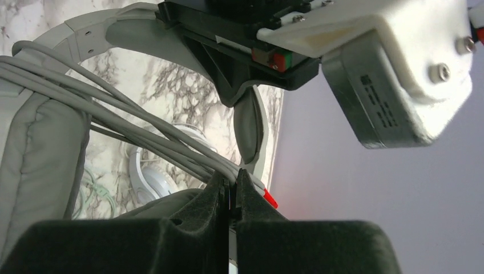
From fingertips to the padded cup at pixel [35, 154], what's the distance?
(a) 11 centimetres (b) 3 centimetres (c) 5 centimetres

(a)

